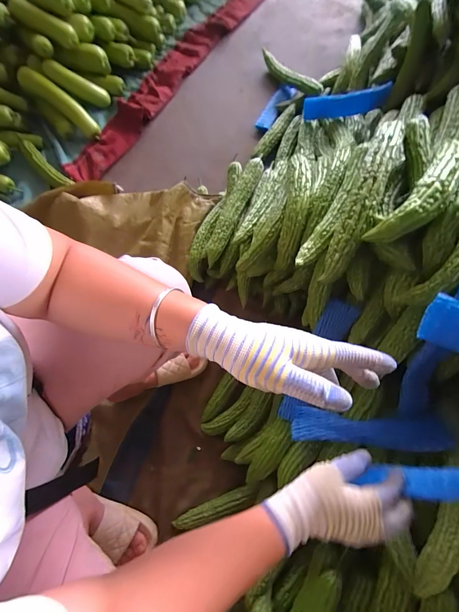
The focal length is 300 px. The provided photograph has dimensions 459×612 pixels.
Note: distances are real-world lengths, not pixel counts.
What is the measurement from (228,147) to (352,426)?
91.3 centimetres

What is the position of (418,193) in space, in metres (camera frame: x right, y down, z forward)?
(0.264, -0.158, 0.419)

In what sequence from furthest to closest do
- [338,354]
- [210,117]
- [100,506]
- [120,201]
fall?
[210,117] > [120,201] > [100,506] > [338,354]

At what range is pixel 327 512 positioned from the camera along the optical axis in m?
0.329

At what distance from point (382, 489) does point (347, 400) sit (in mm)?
185

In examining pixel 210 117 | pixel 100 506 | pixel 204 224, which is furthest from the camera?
pixel 210 117

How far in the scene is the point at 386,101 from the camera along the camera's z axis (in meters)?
0.806

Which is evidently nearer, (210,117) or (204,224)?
(204,224)

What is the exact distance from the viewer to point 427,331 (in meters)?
0.365

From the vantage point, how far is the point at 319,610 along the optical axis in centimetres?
43.6

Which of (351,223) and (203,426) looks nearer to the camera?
(351,223)

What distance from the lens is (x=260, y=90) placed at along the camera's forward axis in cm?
109.0

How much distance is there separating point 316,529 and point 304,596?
24.2 cm

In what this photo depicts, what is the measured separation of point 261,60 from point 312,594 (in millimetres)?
1485

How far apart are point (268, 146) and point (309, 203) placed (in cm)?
47.6

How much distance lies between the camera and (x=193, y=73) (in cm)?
107.5

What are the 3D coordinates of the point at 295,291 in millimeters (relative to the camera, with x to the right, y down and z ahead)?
(147, -33, 665)

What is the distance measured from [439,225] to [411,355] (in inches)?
7.69

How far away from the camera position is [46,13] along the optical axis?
2.838 ft

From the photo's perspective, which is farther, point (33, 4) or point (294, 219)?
point (33, 4)

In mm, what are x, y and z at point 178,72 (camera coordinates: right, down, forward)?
(-177, -807, 1030)

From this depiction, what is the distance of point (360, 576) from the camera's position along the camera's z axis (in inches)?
18.79

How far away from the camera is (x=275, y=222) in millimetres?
569
